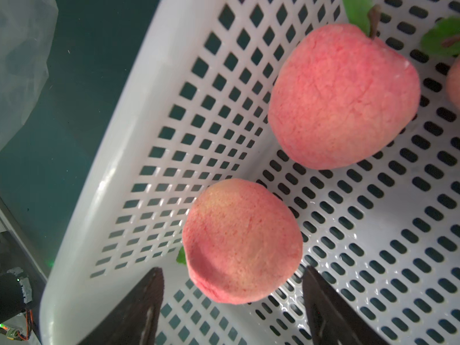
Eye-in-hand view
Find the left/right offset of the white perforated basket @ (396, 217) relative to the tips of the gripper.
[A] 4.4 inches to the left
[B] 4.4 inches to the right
B
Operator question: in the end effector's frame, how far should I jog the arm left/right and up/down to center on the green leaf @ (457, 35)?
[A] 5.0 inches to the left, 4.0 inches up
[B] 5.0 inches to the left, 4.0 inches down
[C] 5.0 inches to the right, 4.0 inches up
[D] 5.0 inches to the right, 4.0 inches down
C
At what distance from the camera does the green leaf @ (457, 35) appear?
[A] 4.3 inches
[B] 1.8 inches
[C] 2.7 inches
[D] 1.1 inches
A
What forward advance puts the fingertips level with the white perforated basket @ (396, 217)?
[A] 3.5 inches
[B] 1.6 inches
B
